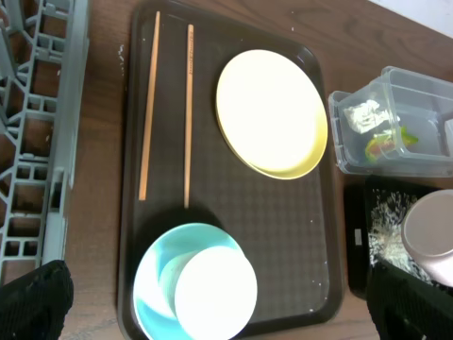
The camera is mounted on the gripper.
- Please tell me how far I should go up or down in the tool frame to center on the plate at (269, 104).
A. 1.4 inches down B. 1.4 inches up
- A
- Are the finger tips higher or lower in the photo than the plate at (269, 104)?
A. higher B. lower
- B
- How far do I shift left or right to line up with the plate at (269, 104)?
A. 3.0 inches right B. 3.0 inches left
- A
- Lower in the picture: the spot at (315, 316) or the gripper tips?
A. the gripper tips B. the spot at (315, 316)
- B
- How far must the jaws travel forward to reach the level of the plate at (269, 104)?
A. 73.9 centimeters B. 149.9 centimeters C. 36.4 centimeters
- C
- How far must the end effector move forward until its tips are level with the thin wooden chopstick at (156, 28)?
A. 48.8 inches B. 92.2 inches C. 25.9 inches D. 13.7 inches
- D
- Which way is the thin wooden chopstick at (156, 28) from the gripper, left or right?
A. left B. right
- A
